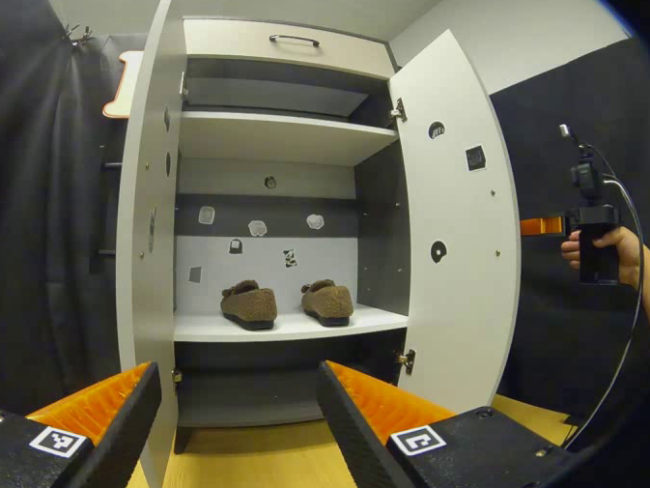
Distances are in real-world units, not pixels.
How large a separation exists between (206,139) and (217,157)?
11.7 centimetres

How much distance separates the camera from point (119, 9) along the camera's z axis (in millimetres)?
705

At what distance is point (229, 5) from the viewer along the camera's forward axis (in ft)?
4.316

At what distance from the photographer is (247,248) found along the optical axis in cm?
76.4

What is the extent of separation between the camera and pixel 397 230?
2.220 feet

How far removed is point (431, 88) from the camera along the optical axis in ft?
1.687

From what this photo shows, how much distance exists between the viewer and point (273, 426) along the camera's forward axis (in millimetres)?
596

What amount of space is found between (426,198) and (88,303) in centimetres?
92.0

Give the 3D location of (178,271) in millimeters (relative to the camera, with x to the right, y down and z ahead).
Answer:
(-363, 81, 706)

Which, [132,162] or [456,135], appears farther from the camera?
[456,135]

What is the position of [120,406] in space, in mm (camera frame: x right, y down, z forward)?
(-72, 74, 84)

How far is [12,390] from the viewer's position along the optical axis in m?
0.349

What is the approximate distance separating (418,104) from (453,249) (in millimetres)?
332

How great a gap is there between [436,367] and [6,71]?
3.877ft

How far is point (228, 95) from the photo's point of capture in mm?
679

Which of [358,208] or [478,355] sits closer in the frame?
[478,355]

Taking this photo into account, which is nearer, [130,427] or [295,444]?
[130,427]
